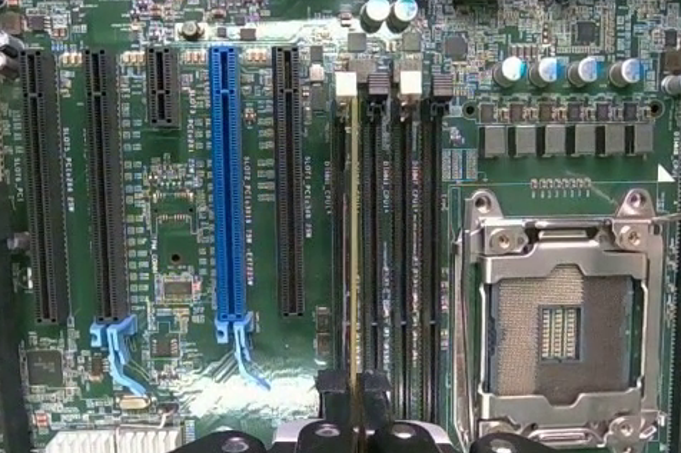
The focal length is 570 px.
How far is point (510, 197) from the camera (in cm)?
19.8
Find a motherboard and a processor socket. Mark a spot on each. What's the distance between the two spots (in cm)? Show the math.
Motherboard: at (301, 149), depth ≈ 19.2 cm
Processor socket: at (558, 345), depth ≈ 20.1 cm
Offset across the image ≈ 11.5 cm
Depth offset = 20.1 - 19.2 = 0.9 cm
Straight-line distance = √(offset across the image² + depth offset²) = √(11.5² + 0.9²) = 11.5 cm
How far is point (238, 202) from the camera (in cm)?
18.8
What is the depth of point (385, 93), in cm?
17.3
